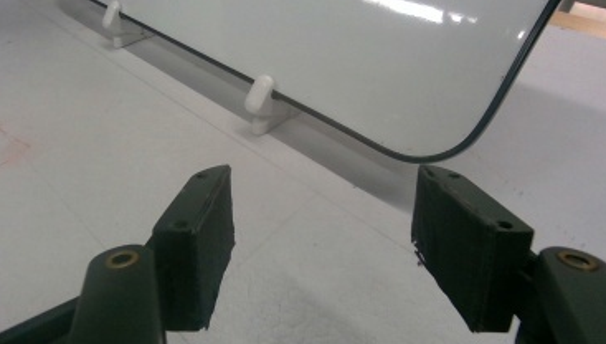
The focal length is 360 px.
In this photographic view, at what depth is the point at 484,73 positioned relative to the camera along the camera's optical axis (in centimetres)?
15.7

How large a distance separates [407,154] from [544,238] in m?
0.08

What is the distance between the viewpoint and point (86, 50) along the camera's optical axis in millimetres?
292

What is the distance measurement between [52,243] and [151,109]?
0.11m

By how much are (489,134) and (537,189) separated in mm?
46

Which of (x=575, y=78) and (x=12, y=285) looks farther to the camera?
(x=575, y=78)

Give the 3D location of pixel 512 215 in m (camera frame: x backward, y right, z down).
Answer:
(-0.075, 0.043, 0.009)

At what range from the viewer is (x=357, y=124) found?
184mm

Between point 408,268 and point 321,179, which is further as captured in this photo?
point 321,179

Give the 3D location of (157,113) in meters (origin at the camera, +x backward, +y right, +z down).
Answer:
(-0.238, -0.098, -0.039)

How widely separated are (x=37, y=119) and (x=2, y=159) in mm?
37

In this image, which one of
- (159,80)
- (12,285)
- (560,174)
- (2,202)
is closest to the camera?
(12,285)

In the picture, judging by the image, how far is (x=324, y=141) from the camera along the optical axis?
8.71 inches

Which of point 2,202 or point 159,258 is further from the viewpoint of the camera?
point 2,202

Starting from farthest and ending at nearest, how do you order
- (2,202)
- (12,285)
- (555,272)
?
(2,202), (12,285), (555,272)

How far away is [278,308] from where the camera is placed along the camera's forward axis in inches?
5.94

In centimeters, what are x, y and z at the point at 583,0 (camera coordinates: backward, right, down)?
(-139.6, 107.0, -65.3)

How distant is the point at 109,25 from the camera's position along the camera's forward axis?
0.28 metres

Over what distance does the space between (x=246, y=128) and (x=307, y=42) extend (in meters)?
0.07

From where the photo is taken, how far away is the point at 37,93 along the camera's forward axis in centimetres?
25.0

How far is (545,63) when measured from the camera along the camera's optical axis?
0.29 metres

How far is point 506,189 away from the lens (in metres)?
0.20

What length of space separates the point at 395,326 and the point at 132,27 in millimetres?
295
